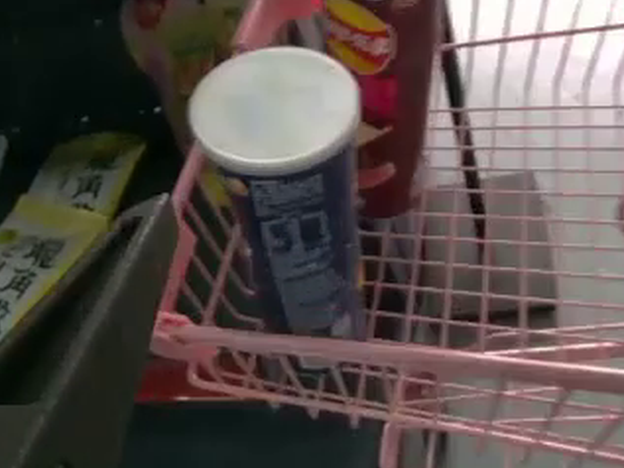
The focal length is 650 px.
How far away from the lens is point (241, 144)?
252mm

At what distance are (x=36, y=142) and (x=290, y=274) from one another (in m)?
0.624

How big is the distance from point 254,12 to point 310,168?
0.870 ft

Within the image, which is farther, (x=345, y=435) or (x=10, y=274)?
(x=345, y=435)

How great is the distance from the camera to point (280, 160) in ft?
0.808

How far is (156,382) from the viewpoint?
0.573 m

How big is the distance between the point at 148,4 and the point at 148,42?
0.106 feet

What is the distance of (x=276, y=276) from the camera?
311 mm

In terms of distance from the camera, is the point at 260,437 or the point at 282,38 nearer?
the point at 282,38

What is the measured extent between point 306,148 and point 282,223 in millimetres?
42

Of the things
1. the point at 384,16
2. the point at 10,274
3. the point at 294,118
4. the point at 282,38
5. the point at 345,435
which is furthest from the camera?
the point at 345,435

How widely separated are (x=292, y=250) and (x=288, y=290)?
0.110ft

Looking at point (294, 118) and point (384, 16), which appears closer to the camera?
point (294, 118)

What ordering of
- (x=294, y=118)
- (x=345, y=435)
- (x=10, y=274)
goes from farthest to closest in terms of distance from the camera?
(x=345, y=435)
(x=10, y=274)
(x=294, y=118)

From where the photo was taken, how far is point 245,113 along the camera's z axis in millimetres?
260

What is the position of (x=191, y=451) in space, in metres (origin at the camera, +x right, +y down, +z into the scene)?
(-0.173, 0.317, 0.955)

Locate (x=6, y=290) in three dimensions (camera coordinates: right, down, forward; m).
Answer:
(-0.294, 0.055, 0.656)

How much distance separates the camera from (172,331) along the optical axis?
12.17 inches

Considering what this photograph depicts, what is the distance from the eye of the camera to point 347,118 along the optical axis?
10.05 inches

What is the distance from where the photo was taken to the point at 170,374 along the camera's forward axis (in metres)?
0.566

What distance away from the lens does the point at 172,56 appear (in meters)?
0.595

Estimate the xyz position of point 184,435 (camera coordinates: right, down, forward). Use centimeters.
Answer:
(-18.7, 29.9, 97.3)
